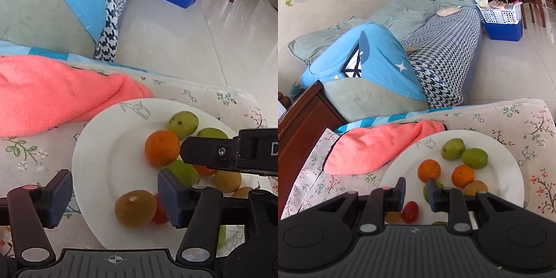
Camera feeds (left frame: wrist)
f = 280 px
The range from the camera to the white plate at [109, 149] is 24.7 centimeters.
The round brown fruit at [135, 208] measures 3.2 centimeters across.
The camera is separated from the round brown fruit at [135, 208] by 18.6 centimeters.
